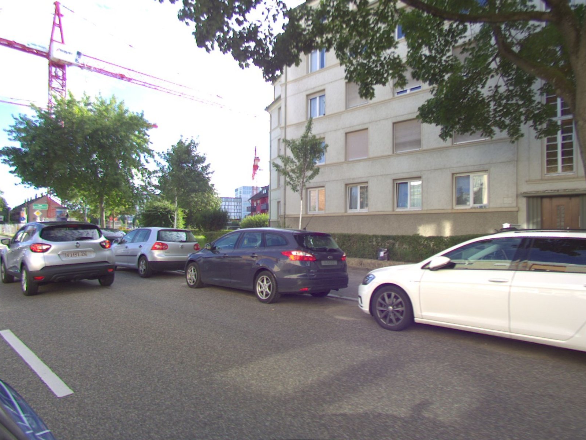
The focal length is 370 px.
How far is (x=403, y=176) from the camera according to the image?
63.5 feet

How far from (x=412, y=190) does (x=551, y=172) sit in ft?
20.5

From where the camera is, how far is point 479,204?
53.9 ft

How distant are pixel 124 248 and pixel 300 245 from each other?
3952 millimetres

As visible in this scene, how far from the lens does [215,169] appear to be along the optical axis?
66.1 feet

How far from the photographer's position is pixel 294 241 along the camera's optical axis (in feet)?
22.7

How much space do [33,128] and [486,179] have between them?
26292mm

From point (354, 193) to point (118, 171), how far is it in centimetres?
1590

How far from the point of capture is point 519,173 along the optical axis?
1548 centimetres

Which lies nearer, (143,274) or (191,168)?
(143,274)

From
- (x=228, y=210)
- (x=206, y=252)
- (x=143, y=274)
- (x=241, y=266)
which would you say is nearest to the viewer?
(x=241, y=266)

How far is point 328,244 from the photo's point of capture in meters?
7.16

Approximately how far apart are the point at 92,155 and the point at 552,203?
2778cm

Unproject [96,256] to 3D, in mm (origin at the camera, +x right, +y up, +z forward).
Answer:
(-3991, -719, 7561)

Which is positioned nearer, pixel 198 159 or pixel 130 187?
pixel 198 159

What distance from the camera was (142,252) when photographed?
11008 millimetres

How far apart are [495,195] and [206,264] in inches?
531

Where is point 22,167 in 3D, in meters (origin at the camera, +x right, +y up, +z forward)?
(-17.41, 3.30, 24.07)

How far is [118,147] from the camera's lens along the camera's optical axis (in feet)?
85.5

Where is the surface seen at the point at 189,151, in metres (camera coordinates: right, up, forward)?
(-5.37, 3.42, 19.15)

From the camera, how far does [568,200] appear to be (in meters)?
14.6

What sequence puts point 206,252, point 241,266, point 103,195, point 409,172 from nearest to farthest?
point 241,266
point 206,252
point 409,172
point 103,195

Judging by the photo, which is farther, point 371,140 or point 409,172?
point 371,140
